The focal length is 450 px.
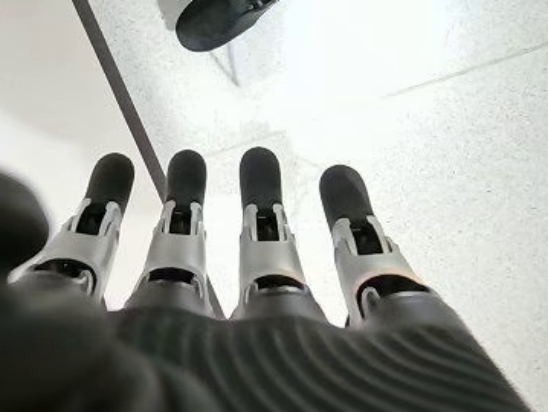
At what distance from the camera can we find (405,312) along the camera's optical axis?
0.284 ft

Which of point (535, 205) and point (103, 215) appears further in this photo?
point (535, 205)

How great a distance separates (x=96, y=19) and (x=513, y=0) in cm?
48.3

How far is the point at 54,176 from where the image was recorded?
14.36 inches

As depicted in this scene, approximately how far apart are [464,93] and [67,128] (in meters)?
0.447

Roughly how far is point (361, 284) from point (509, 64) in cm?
54.4

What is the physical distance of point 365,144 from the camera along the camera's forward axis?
59.9 cm

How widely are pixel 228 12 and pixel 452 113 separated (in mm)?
288

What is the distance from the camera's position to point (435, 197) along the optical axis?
61.9cm

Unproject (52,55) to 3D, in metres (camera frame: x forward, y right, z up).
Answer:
(0.409, -0.217, 0.149)

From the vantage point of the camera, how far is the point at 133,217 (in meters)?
0.488

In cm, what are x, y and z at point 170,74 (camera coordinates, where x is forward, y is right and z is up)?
(58.2, -13.7, 17.7)

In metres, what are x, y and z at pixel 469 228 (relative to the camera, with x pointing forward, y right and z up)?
(0.632, 0.239, -0.025)

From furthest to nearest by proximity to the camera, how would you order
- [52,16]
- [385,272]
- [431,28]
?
[431,28] → [52,16] → [385,272]

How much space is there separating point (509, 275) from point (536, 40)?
0.289 meters

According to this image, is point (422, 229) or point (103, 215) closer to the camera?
point (103, 215)

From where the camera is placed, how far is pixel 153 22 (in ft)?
1.837

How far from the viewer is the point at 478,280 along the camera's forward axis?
2.162 feet

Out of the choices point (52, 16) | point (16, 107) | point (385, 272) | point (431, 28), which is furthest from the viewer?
point (431, 28)

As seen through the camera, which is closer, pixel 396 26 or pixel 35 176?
pixel 35 176

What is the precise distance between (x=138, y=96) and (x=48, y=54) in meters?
0.187

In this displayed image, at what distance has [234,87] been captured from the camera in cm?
58.5

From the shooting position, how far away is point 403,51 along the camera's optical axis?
55.3cm
